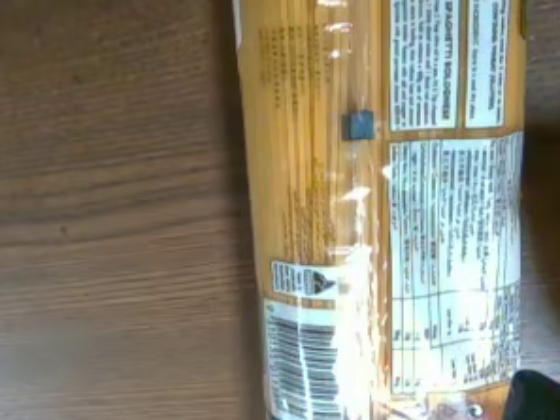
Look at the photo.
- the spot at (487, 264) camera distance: 7.7 inches
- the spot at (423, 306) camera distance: 7.6 inches
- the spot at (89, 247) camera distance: 9.2 inches
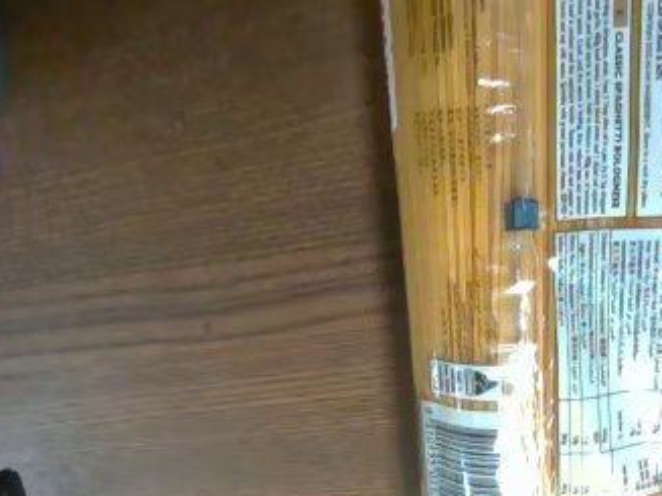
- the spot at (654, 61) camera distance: 6.4 inches
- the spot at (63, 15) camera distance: 9.2 inches
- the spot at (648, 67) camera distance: 6.4 inches
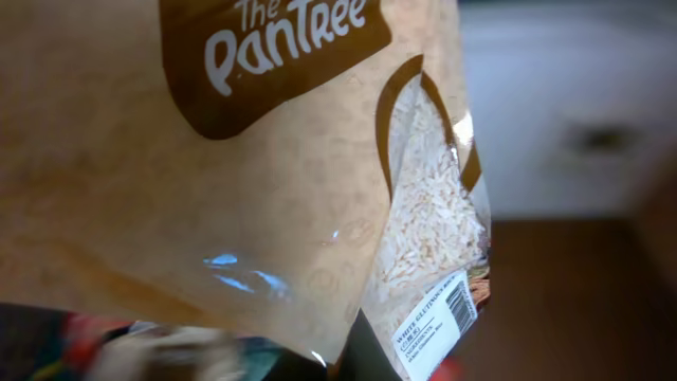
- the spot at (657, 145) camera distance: 22.0 inches
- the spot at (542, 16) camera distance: 15.4 inches
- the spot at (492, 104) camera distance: 18.7 inches
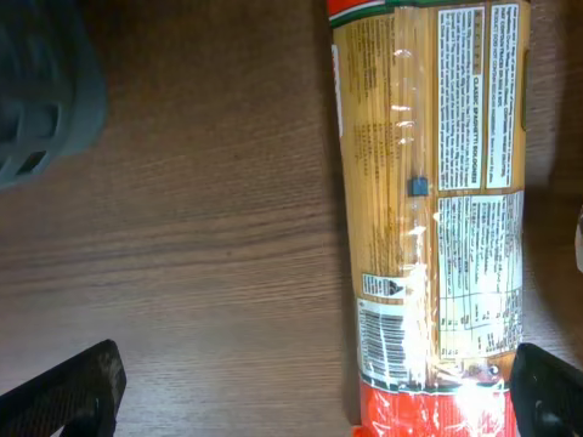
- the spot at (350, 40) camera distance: 6.8 inches
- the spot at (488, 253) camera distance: 6.9 inches
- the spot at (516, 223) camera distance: 6.9 inches
